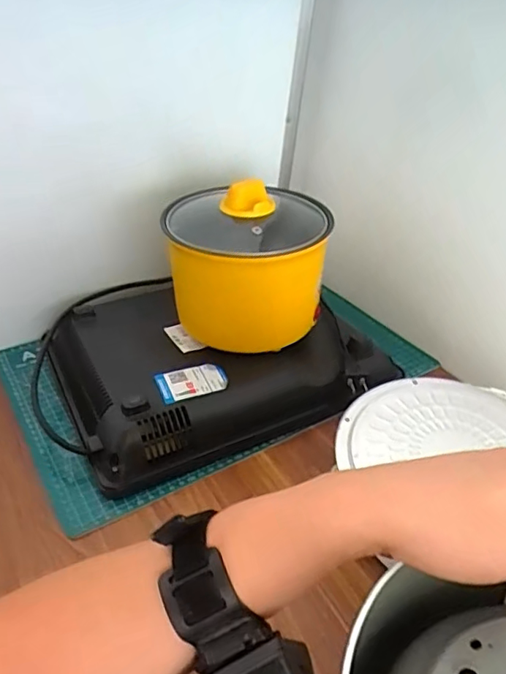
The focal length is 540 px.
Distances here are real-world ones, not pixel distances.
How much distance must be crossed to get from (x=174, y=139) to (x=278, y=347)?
0.791ft

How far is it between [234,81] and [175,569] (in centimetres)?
42.9

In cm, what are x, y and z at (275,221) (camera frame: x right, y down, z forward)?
(2.5, -12.8, 59.9)

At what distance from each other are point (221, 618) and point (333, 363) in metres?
0.342

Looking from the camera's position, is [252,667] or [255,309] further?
[255,309]

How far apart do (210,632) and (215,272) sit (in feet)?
1.016

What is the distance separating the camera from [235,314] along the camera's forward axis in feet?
1.787

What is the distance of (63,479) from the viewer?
50.9cm

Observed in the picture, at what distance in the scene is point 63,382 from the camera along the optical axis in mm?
622

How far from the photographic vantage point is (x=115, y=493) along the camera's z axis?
48.5 centimetres

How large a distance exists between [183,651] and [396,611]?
0.397 feet

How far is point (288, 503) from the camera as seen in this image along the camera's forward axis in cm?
28.0

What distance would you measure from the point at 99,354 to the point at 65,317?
2.45 inches

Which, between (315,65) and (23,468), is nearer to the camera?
(23,468)

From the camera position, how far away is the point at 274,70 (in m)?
0.585

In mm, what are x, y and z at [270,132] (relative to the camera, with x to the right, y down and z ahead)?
(22, -258, 685)

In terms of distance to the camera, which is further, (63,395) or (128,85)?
(63,395)

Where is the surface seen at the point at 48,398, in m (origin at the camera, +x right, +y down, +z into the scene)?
(-0.227, 0.068, 0.603)

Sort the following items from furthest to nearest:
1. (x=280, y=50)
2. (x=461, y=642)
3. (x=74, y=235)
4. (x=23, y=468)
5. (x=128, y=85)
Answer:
(x=74, y=235), (x=280, y=50), (x=23, y=468), (x=128, y=85), (x=461, y=642)

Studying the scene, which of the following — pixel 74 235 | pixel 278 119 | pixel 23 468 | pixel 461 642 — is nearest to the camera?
pixel 461 642

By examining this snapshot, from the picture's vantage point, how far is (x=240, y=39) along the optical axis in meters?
0.459

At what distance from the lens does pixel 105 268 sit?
0.883m

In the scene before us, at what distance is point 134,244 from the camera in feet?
2.717
